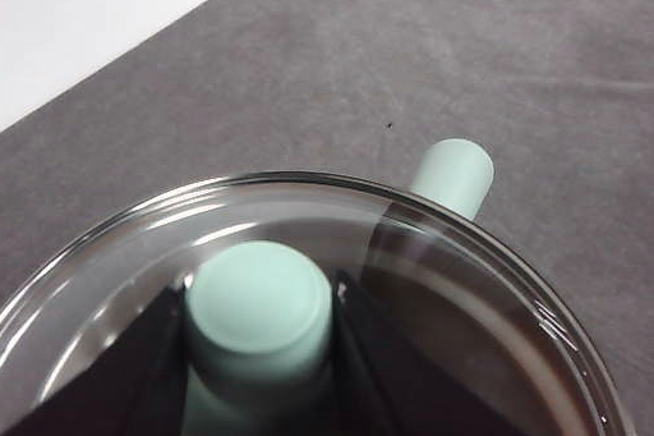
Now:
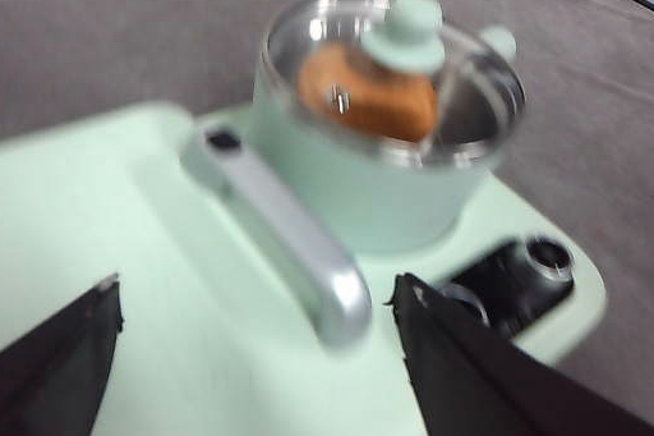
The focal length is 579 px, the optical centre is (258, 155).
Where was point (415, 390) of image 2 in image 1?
on the gripper
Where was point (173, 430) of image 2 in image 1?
out of view
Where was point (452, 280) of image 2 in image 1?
out of view
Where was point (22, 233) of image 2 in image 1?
out of view
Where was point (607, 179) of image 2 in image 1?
out of view
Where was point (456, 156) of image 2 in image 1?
out of view
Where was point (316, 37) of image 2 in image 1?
hidden
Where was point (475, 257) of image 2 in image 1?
out of view
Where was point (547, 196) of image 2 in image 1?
[618, 334]
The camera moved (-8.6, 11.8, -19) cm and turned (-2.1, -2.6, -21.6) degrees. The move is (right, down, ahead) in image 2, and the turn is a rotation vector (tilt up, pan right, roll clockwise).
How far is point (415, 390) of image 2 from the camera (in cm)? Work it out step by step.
Match in image 1: it moves with the camera, so can't triangulate
Estimated depth ≈ 11.0 cm
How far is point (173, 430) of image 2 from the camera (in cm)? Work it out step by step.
Match in image 1: out of view, so can't triangulate
Estimated depth ≈ 23.4 cm
